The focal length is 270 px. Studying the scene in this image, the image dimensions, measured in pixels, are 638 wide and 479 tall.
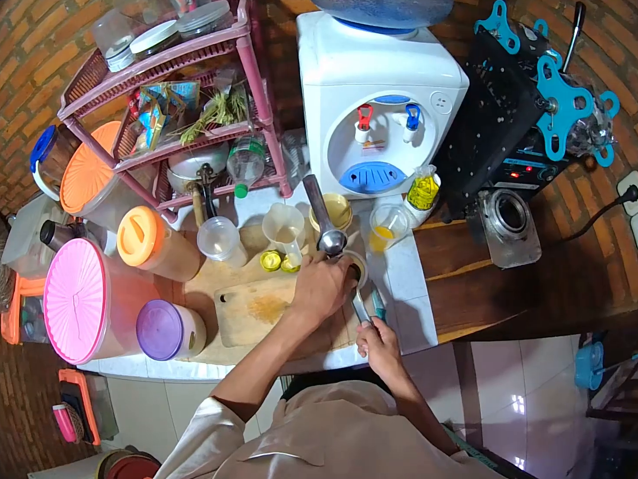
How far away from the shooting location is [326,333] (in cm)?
62.6

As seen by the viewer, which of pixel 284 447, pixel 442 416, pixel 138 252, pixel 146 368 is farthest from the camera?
pixel 442 416

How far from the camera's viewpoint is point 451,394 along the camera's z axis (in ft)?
3.887

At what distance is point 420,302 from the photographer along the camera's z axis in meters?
0.629

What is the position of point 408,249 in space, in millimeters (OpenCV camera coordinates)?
(238, 28, 680)

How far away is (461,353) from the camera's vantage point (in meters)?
1.270

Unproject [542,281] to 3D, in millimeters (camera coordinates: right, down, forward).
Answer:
(655, 122, 569)

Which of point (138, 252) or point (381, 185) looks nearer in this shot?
point (138, 252)

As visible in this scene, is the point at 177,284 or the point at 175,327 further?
the point at 177,284

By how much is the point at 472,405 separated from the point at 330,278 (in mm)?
1418

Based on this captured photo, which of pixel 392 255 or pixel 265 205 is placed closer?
pixel 392 255

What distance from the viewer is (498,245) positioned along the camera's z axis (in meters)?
0.506

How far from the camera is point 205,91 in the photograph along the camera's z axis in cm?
53.4

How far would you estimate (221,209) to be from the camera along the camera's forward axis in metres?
0.743

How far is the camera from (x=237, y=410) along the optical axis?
1.030ft

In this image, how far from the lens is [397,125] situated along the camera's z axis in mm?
524

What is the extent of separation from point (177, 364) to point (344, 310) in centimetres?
47.7

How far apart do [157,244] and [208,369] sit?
1.130 ft

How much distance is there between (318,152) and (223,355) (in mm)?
532

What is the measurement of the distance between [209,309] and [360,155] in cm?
54.4

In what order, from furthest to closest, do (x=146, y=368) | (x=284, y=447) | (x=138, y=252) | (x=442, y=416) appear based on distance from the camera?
(x=442, y=416) → (x=146, y=368) → (x=138, y=252) → (x=284, y=447)

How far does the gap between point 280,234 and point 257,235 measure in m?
0.063

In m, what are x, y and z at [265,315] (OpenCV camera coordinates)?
(-0.132, 0.185, 0.621)
